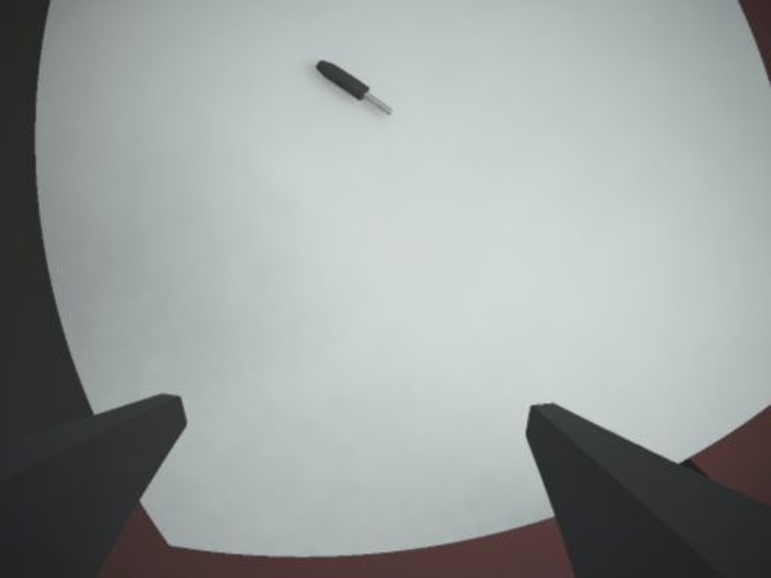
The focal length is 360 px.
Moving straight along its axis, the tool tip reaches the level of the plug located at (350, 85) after 0.094 metres.
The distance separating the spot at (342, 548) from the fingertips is 0.211 metres.
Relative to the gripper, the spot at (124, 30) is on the left.
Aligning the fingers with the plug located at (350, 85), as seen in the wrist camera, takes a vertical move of 0.124 metres up.
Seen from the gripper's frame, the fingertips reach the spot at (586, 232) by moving 0.122 metres to the right, 0.051 metres up and 0.103 metres forward.
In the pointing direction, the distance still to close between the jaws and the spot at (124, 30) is 0.102 metres.
